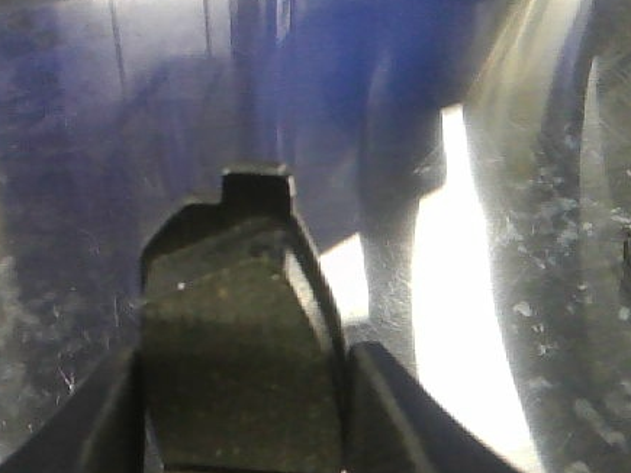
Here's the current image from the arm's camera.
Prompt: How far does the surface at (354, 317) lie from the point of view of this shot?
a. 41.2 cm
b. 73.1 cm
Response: a.

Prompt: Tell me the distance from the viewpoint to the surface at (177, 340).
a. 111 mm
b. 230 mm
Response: a.

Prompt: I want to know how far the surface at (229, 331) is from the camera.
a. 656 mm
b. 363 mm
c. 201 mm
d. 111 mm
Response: d.

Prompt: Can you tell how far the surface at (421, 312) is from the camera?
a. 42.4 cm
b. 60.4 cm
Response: a.

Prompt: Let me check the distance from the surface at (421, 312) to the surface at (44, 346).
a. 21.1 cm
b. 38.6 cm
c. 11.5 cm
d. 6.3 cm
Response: a.

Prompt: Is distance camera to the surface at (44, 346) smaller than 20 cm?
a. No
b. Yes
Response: a.

